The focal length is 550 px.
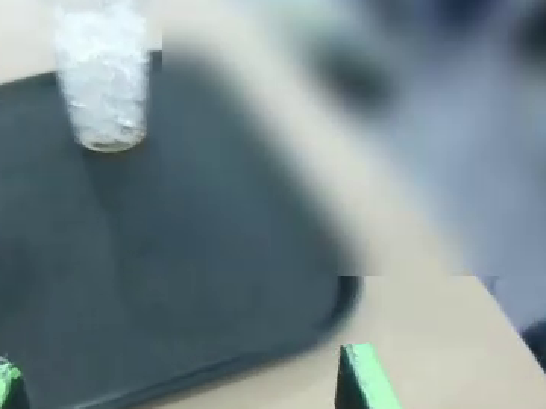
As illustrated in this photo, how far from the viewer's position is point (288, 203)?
40.8cm

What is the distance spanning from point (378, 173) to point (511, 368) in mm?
203

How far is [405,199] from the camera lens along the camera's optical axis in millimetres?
439

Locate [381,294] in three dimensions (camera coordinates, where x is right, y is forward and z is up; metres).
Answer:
(0.074, 0.361, -0.059)

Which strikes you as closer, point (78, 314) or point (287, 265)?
point (78, 314)

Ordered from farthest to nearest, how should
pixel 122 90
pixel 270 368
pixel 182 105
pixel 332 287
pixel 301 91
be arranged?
pixel 301 91 → pixel 182 105 → pixel 122 90 → pixel 332 287 → pixel 270 368

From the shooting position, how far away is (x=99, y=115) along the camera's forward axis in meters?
0.405

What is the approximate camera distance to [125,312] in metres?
0.319

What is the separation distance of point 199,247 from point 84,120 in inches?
5.67

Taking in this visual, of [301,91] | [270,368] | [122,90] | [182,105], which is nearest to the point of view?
[270,368]

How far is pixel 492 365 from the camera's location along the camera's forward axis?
32.3 cm

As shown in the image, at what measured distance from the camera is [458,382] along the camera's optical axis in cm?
31.2

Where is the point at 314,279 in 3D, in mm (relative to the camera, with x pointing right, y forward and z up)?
(28, 355, -48)

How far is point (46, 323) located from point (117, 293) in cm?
4.9

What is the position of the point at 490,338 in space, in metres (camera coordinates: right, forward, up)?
(0.147, 0.339, -0.086)

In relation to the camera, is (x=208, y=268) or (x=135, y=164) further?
(x=135, y=164)

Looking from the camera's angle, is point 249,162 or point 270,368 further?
point 249,162

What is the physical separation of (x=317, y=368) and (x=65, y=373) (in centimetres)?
14.6

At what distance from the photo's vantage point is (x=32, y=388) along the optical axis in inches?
10.73

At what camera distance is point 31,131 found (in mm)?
449

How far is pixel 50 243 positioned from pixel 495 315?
31.3 cm

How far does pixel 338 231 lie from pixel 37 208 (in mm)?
224

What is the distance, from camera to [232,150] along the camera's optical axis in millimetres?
449
